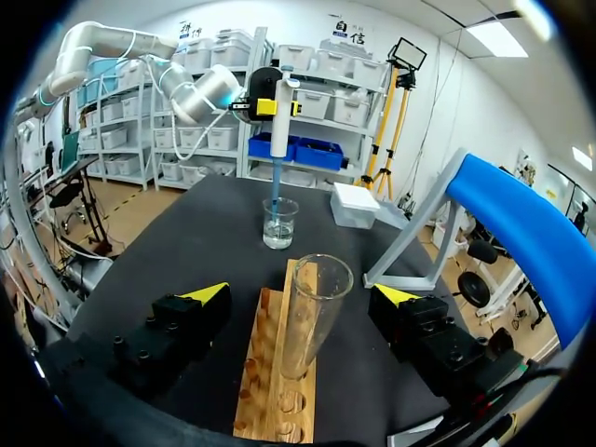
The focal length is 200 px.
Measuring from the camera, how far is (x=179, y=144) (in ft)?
5.819

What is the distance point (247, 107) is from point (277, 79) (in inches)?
3.26

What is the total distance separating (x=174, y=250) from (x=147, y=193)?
229.2 cm

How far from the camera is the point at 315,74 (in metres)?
1.307

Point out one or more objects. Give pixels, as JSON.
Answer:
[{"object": "rack", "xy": [272, 372]}, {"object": "test tube", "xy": [312, 312]}]

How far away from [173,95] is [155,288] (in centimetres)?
46.6

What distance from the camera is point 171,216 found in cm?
39.8

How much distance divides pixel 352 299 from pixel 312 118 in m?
1.532

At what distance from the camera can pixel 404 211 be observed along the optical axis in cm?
239.6

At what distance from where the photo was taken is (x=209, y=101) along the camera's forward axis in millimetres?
381

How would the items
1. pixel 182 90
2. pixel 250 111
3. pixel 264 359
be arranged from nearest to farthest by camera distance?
pixel 264 359
pixel 250 111
pixel 182 90

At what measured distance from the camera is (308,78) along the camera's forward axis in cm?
150.0

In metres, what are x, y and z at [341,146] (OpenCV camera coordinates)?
(0.450, -0.820, 2.133)

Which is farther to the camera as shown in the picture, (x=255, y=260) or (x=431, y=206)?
(x=255, y=260)

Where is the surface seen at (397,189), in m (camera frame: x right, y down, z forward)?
(1.240, -0.370, 2.340)

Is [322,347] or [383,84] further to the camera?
[383,84]

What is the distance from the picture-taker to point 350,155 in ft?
7.141

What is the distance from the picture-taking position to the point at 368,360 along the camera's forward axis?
203 millimetres
